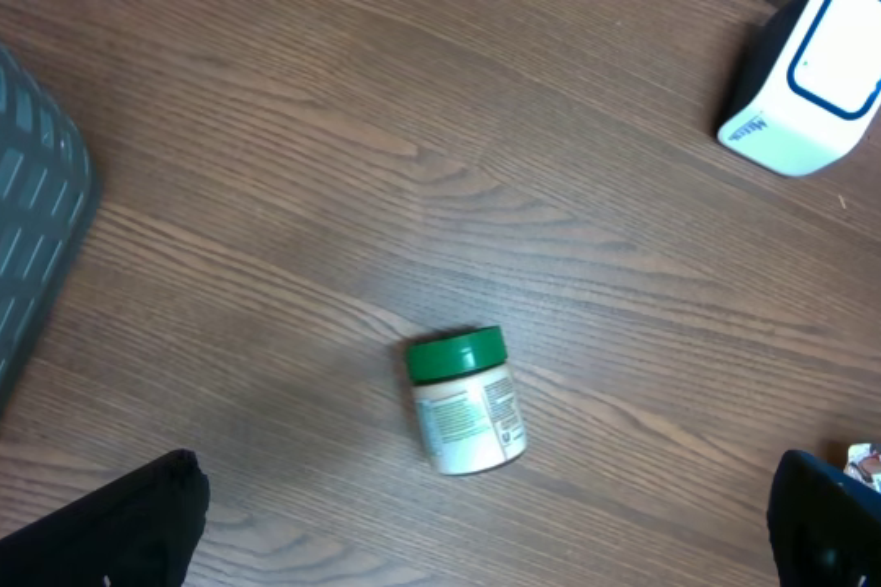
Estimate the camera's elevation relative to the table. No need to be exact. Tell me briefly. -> The camera is at 386 mm.
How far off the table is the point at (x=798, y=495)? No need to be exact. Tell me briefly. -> It's 309 mm up.
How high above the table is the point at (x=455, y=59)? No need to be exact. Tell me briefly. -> Its height is 0 mm.
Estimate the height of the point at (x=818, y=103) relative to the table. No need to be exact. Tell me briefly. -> Its height is 65 mm.
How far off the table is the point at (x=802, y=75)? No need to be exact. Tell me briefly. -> Its height is 68 mm.
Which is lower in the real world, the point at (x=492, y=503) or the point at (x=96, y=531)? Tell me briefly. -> The point at (x=492, y=503) is lower.
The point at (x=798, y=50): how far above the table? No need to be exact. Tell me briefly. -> It's 71 mm up.
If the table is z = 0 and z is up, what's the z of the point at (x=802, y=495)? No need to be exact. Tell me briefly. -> Its height is 310 mm.
